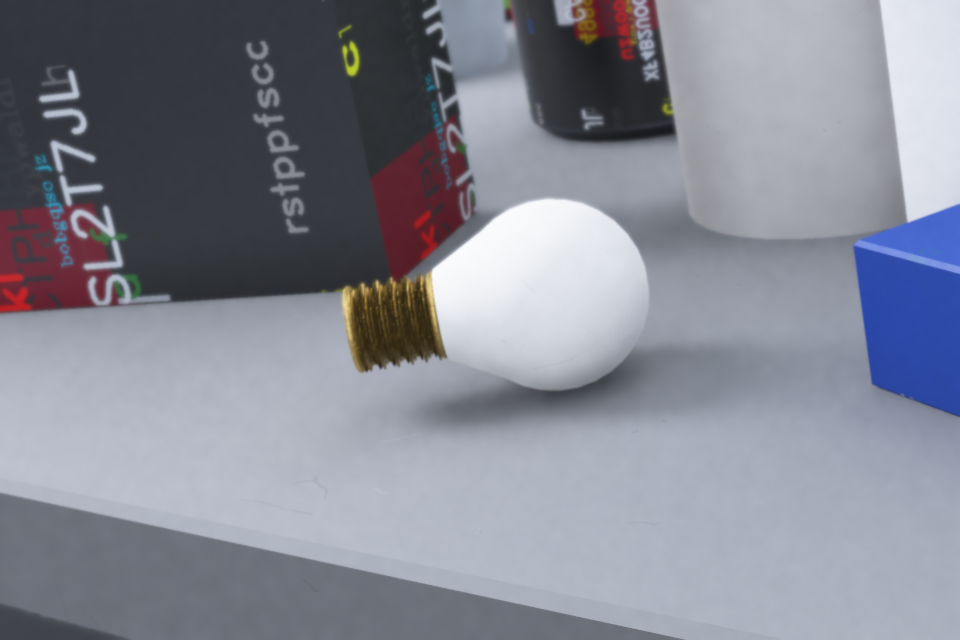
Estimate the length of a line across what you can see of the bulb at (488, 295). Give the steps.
Physical size ≈ 5.6 cm
Endpoints: (343, 295), (648, 295)
Size in the image = 648 - 343 = 305 px
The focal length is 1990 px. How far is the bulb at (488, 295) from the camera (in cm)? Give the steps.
Depth = focal length × physical size / size in the image = 1990 × 5.6 / 305 = 36.5 cm
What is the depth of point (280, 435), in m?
0.374
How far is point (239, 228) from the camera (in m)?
0.456
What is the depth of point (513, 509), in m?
0.322
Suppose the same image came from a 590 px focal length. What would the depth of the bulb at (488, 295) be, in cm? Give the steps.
Depth = focal length × physical size / size in the image = 590 × 5.6 / 305 = 10.8 cm
